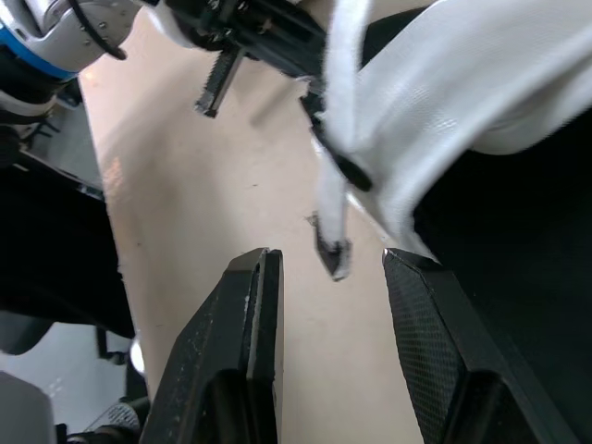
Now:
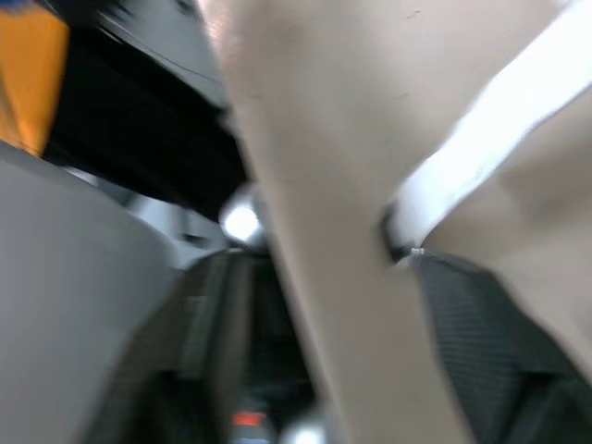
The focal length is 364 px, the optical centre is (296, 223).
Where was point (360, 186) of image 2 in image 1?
hidden
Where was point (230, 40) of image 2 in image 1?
[121, 189]
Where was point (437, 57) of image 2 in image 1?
[267, 223]
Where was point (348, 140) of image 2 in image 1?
[207, 288]
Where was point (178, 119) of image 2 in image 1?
[91, 238]
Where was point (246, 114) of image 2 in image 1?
[130, 259]
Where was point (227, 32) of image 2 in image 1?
[118, 183]
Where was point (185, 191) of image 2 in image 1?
[96, 311]
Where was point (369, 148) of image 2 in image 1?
hidden
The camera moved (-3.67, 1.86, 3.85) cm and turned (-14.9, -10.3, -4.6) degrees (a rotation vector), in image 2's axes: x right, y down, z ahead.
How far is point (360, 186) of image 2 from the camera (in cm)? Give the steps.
Same point in image 1: hidden, so can't triangulate
Depth ≈ 15.5 cm
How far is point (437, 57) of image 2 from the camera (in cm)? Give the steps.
Same point in image 1: (267, 223)
Lens distortion: small
Corrected for the turn = (267, 223) rotated by (14.9, 10.3, 4.6) degrees = (337, 126)
Parallax in x = 337 - 437 = -100 px
Pixels from centre = 337 - 296 = 41 px
Depth = (focal length · move right - pixels from centre · move ahead) / parallax = (364 · (-3.67) - 41 · 3.85) / (-100) = (-1335.88 - 157.85) / (-100) = -1493.73 / (-100) = 14.9 cm
